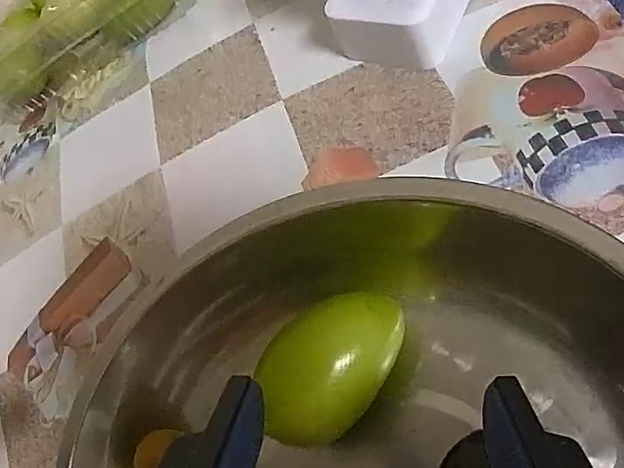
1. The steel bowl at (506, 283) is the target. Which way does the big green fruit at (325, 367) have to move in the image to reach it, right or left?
Right.
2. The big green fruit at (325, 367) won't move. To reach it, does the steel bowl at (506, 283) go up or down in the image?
Down.
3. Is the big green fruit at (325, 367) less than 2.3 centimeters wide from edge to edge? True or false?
False.
